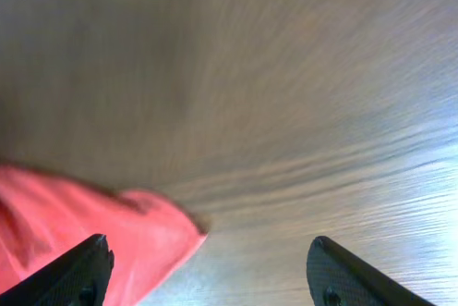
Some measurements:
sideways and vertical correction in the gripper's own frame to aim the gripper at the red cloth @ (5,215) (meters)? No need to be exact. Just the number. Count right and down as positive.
(-0.21, 0.13)
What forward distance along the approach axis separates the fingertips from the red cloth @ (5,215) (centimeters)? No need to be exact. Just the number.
17
